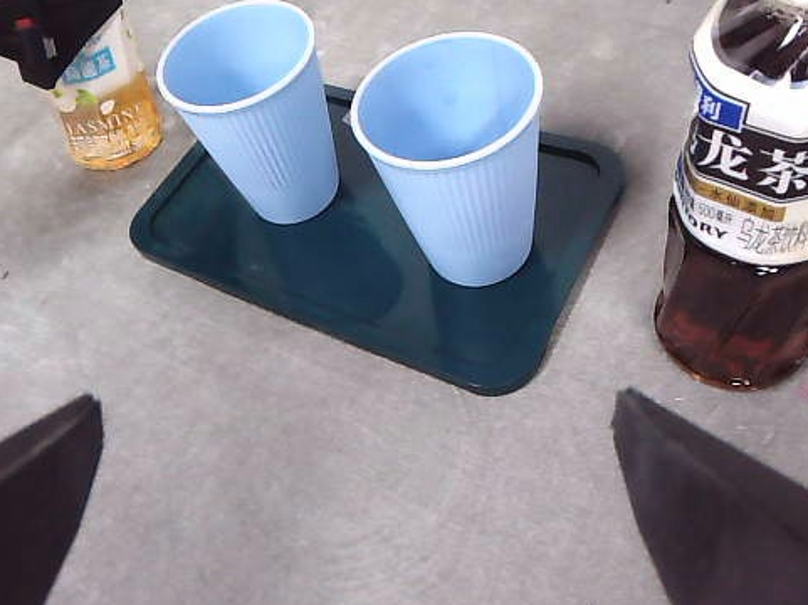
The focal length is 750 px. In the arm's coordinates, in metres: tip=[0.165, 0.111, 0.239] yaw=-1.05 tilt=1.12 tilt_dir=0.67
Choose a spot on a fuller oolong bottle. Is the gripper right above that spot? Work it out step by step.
Fuller oolong bottle: at (765, 155)
Spot straight below the gripper: below the image
Gap right in the image: about 0.101 m
Gap up in the image: about 0.105 m
Image right, in the arm's axes = (cos(yaw), sin(yaw)) = (cos(-1.05), sin(-1.05)) = (0.498, -0.867)
Image up, in the arm's axes = (-sin(yaw), cos(yaw)) = (0.867, 0.498)
Move = gap right * image right + gap up * image up = 0.101 * (0.498, -0.867) + 0.105 * (0.867, 0.498) = (0.141, -0.035) m
Goal = tip + move = (0.165, 0.111) + (0.141, -0.035) = (0.306, 0.076) m
Length of the move = sqrt(0.141^2 + (-0.035)^2) = 0.145 m
Lined up (within 0.02 m)? 0.145 >= 0.02, so no
